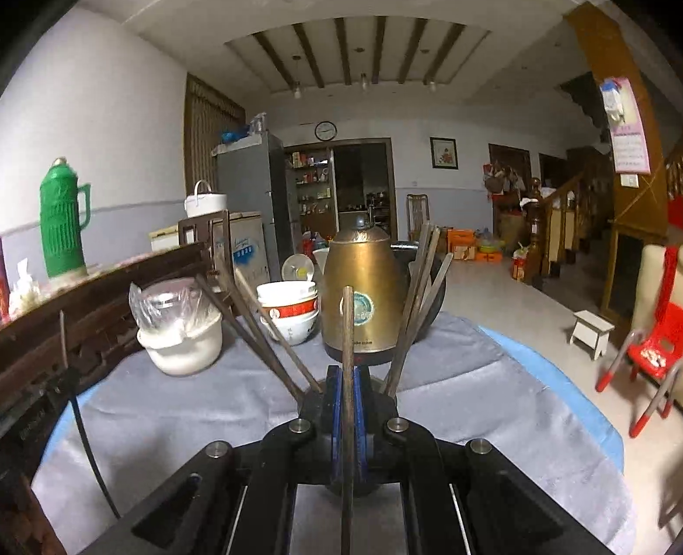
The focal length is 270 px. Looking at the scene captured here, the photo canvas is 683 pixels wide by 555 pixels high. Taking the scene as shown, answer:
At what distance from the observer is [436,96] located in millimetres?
3615

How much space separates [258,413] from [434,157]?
15.713 ft

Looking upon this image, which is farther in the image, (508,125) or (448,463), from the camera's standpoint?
(508,125)

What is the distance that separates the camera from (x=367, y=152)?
4.437m

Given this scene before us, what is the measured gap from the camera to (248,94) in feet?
10.093

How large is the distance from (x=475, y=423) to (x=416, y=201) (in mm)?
4450

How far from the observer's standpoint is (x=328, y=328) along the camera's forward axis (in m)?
0.443

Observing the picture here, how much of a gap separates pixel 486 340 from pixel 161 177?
2426 millimetres

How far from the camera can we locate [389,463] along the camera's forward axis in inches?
2.50

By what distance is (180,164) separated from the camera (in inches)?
80.12

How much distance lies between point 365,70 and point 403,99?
1285 mm

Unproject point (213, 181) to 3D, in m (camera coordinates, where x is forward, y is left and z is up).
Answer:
(2.676, 1.444, 1.119)

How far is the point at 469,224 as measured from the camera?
4.378 meters

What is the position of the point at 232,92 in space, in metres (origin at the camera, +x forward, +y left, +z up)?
(2.778, 1.457, 2.533)

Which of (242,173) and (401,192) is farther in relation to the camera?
(401,192)

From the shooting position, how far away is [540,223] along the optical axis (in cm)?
234.2

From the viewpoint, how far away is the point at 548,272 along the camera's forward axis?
2.337 metres

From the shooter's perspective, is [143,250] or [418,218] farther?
[418,218]

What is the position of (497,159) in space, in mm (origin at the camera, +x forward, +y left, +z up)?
(4030, -2852, 2266)

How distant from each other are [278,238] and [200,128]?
5.244 ft

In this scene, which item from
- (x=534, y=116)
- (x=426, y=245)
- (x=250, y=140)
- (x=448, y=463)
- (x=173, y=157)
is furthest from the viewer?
(x=534, y=116)

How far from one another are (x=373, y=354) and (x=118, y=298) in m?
0.591

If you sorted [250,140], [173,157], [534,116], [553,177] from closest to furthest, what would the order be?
[173,157] → [250,140] → [534,116] → [553,177]
